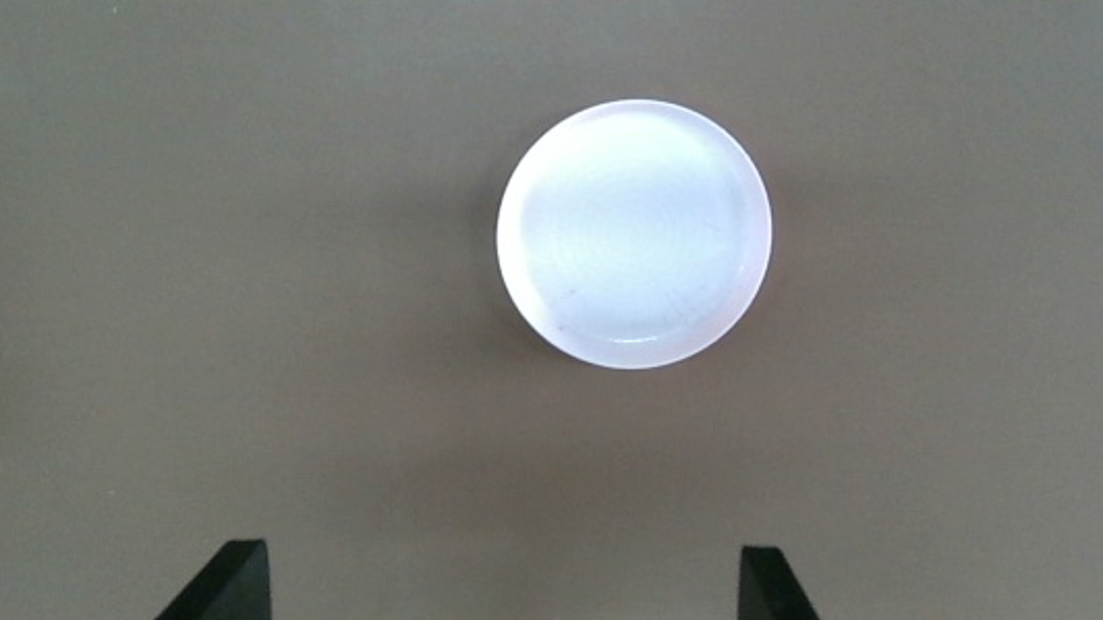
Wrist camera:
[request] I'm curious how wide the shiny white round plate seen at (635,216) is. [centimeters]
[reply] 18.4
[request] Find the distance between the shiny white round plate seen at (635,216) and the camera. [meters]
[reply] 0.552
